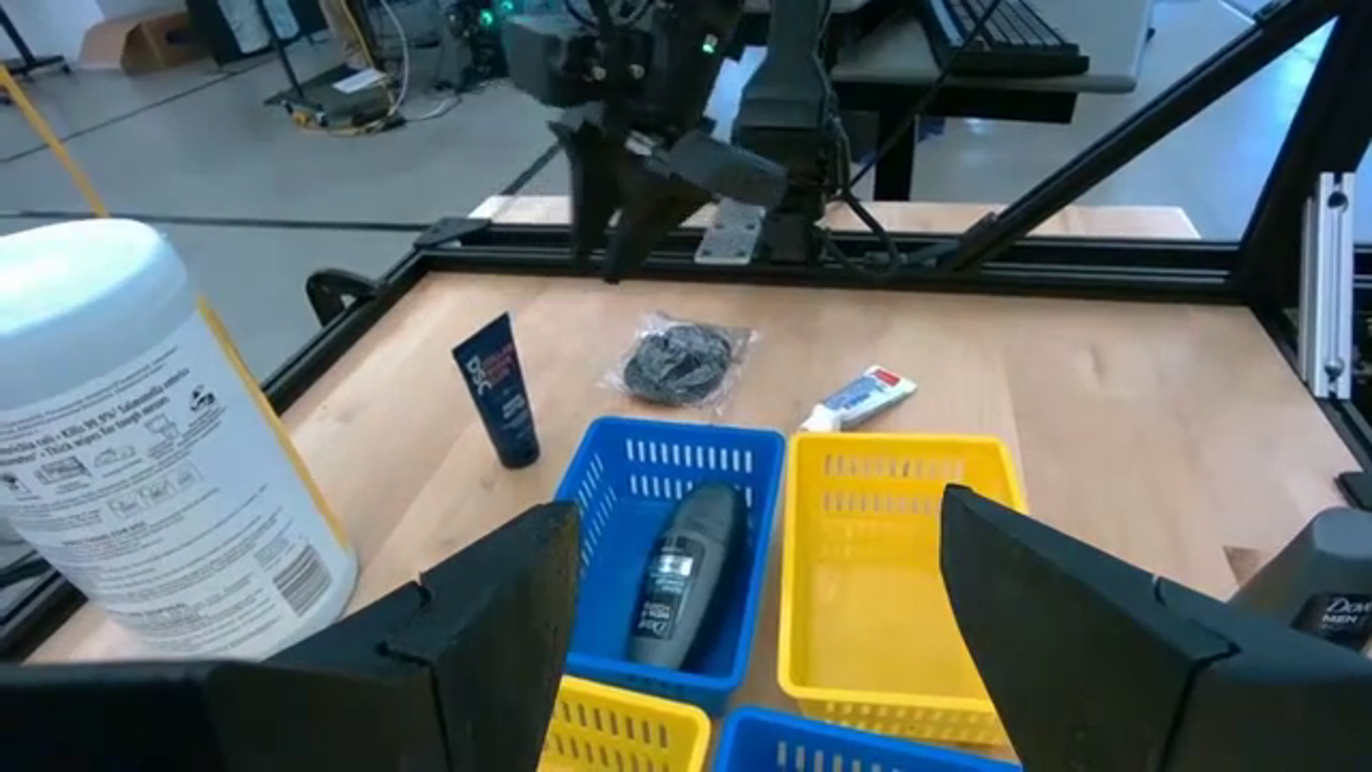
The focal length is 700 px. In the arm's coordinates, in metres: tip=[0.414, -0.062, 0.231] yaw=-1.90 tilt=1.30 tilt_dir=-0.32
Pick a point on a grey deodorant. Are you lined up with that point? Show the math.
Grey deodorant: at (680, 569)
Where the gripper would land if lowered straight down: below the picture
Error right in the picture ≈ -0.026 m
Error up in the picture ≈ 0.150 m
Picture right, in the arm's axes = (cos(yaw), sin(yaw)) = (cos(-1.90), sin(-1.90)) = (-0.323, -0.946)
Picture up, in the arm's axes = (-sin(yaw), cos(yaw)) = (0.946, -0.323)
Move = error right * picture right + error up * picture up = -0.026 * (-0.323, -0.946) + 0.150 * (0.946, -0.323) = (0.150, -0.024) m
Target = tip + move = (0.414, -0.062) + (0.150, -0.024) = (0.564, -0.086) m
Distance to move = sqrt(0.150^2 + (-0.024)^2) = 0.152 m
Lined up (within 0.02 m)? 0.152 >= 0.02, so no
